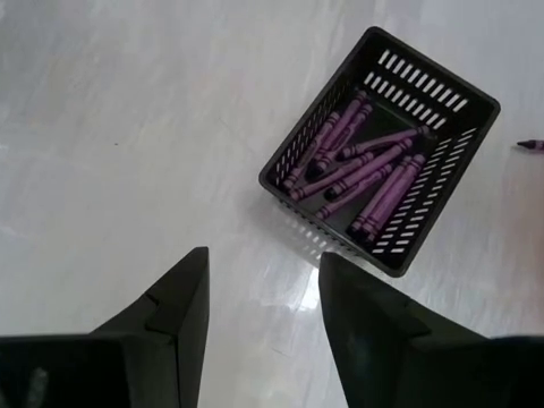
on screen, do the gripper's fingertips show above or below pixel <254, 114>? Below.
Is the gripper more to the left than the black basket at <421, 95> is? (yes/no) Yes
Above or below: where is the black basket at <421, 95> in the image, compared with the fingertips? Above.
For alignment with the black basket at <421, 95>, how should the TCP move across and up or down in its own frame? Right by 144mm, up by 35mm.
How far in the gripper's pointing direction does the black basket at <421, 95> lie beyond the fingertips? Approx. 213mm.
